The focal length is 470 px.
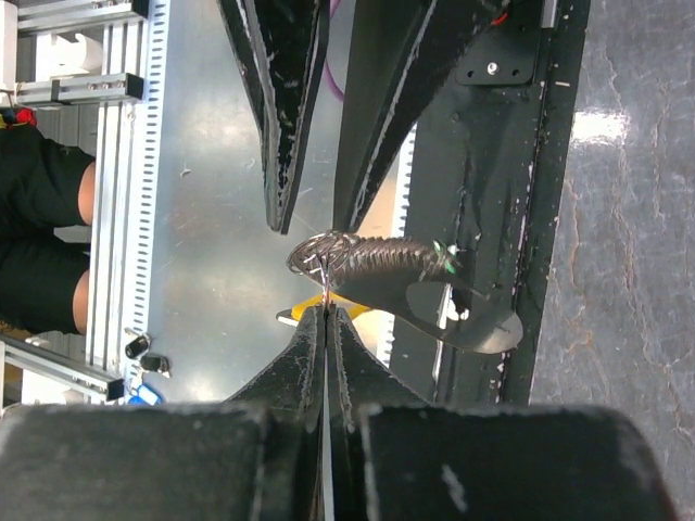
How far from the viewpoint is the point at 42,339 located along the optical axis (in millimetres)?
829

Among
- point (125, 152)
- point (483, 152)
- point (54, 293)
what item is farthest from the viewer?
point (54, 293)

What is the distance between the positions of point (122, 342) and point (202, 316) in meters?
0.158

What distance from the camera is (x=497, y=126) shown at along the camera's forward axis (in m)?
0.442

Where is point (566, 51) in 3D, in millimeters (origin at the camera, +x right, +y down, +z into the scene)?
(197, -188, 425)

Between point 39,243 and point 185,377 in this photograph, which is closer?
point 185,377

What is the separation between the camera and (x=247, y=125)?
0.558 m

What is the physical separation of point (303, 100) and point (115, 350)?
0.675 metres

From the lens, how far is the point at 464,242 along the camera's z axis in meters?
0.460

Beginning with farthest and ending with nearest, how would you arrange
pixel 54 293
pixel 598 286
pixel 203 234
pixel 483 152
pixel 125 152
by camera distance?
pixel 54 293, pixel 125 152, pixel 203 234, pixel 483 152, pixel 598 286

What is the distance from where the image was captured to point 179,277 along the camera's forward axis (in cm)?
61.2

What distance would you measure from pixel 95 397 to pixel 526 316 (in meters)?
0.602

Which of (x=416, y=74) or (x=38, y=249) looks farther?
(x=38, y=249)

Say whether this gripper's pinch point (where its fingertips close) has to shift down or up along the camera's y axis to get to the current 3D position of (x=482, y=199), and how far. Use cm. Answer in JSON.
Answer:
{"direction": "up", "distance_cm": 7.7}

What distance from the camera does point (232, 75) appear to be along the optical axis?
0.565 meters

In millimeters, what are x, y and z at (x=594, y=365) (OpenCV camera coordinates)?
(219, 93, 419)

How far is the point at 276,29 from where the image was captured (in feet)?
0.305

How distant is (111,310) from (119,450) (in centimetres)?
72.2

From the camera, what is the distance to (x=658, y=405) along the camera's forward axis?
1.316 ft

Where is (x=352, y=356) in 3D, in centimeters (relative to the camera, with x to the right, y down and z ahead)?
(0.1, 2.0, 10.0)

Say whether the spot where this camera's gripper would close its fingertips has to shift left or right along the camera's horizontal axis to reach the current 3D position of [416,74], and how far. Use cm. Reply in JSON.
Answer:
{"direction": "right", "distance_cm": 2.2}

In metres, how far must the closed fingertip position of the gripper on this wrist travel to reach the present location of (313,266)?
0.017

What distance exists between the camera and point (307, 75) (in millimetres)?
103

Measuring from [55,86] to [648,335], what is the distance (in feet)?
2.606

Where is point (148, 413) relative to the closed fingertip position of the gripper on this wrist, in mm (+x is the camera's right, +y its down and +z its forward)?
(-8, -7, -115)

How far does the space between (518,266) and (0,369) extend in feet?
2.674

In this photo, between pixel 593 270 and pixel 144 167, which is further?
pixel 144 167
